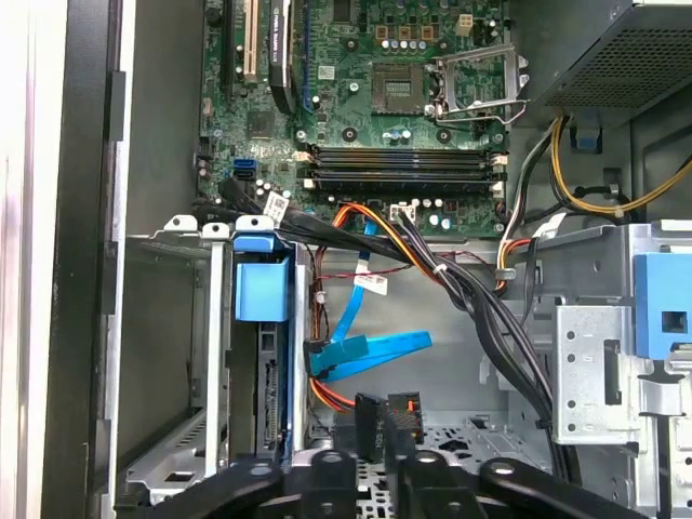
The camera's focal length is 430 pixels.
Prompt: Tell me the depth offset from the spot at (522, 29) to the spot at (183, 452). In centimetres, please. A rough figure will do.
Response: -10

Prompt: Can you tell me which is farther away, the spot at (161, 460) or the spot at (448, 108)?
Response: spot at (448, 108)

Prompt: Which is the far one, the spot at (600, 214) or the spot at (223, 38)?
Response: spot at (223, 38)

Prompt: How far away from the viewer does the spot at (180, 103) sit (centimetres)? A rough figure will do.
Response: 29

